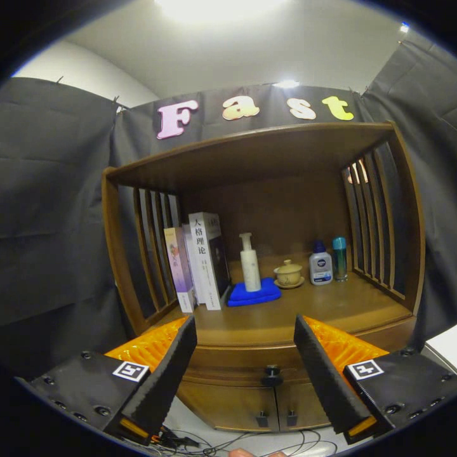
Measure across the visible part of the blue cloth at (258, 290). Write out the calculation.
Real span ≈ 12.0 cm
Endpoints: (229, 297), (277, 287)
Apparent span = √((277 − 229)² + (297 − 287)²) = 49 px
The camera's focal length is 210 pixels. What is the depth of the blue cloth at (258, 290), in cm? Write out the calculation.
Depth = focal length × real span ÷ apparent span = 210 × 12.0 ÷ 49 = 51.4 cm
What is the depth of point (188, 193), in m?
0.648
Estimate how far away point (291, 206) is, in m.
0.621
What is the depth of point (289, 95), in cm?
104.1
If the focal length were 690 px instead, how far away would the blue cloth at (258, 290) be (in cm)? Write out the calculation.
Depth = focal length × real span ÷ apparent span = 690 × 12.0 ÷ 49 = 169.0 cm
